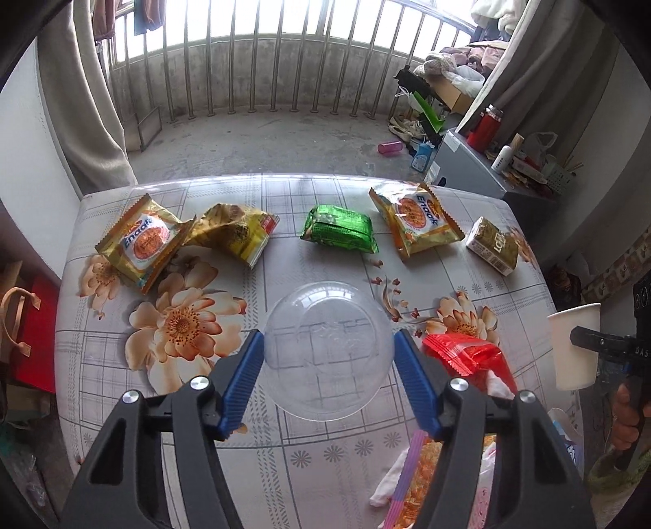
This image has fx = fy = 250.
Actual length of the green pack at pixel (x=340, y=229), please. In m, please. 0.071 metres
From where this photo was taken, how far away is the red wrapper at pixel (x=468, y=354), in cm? 16.8 centimetres
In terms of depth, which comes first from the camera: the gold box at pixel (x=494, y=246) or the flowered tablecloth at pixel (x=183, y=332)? The flowered tablecloth
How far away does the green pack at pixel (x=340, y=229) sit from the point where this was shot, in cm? 24.0 centimetres
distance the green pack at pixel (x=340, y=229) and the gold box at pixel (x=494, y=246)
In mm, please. 201 millimetres
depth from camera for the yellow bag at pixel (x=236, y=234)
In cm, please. 21.2 centimetres
